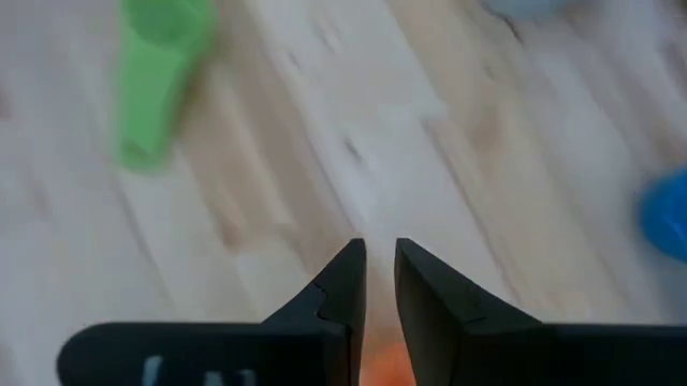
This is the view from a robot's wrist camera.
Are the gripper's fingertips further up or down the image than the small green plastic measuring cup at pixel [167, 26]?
down

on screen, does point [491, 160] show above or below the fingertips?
above

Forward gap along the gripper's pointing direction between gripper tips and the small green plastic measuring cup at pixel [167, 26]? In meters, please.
0.155 m

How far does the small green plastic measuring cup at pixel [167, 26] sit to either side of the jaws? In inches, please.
left 5.1 in

